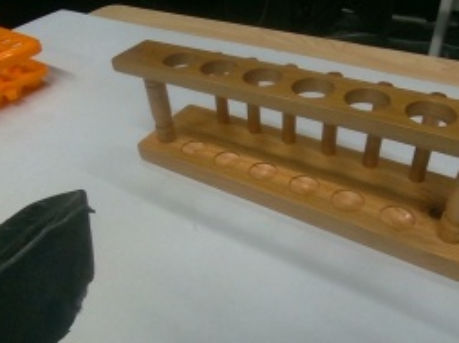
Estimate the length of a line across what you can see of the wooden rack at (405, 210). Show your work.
Physical span ≈ 9.0 cm
Edge pixels: (300, 219), (333, 75)
Span in the image = √((333 - 300)² + (219 - 75)²) = 148 px
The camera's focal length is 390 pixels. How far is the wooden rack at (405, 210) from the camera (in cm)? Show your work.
Distance = focal length × physical span / span in the image = 390 × 9.0 / 148 = 23.7 cm
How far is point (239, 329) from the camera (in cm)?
20.1
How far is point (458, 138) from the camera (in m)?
0.167
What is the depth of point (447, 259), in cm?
20.6
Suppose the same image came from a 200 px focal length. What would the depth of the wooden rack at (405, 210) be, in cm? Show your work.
Distance = focal length × physical span / span in the image = 200 × 9.0 / 148 = 12.2 cm
